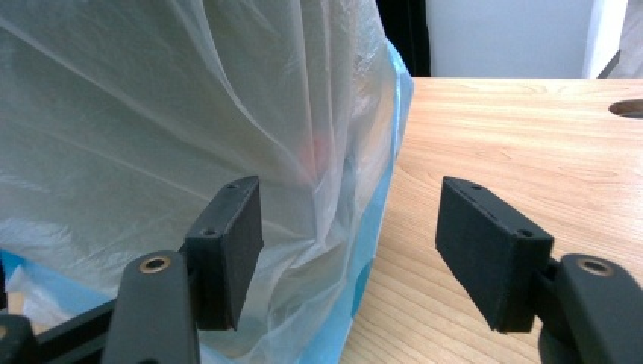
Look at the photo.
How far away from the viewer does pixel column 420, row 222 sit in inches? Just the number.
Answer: 10
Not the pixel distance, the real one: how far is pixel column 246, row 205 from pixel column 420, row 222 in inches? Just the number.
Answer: 8
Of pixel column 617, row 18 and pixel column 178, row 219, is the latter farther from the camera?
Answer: nope
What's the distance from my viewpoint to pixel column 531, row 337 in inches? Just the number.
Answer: 7
